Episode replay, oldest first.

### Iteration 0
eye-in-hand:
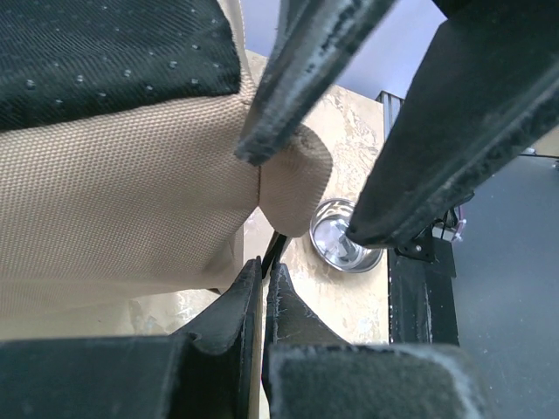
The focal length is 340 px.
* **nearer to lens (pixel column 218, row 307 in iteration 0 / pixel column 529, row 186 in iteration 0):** Pixel column 218, row 307 in iteration 0.
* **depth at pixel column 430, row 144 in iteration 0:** 0.064 meters.

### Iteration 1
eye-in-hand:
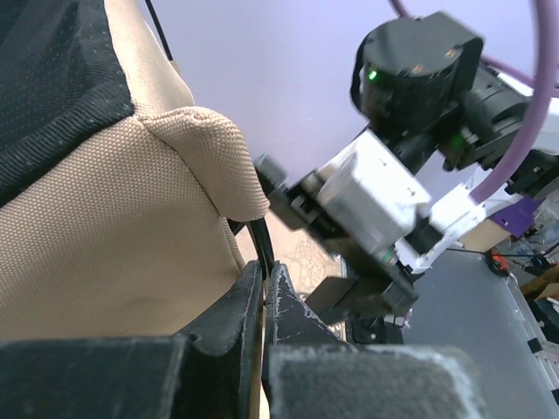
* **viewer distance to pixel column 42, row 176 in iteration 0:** 0.080 meters.
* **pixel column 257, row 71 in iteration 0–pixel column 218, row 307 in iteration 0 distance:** 0.640 meters.

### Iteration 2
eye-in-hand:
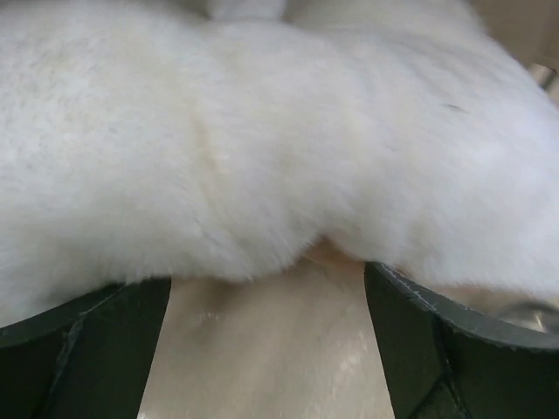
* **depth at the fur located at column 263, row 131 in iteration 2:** 0.102 meters.
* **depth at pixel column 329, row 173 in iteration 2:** 0.107 meters.
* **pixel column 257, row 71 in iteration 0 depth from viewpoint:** 0.657 meters.
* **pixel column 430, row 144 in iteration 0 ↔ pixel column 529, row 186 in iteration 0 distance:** 0.863 meters.
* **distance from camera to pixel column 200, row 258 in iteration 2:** 0.101 meters.
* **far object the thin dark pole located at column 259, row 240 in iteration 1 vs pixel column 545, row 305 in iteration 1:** Pixel column 545, row 305 in iteration 1.
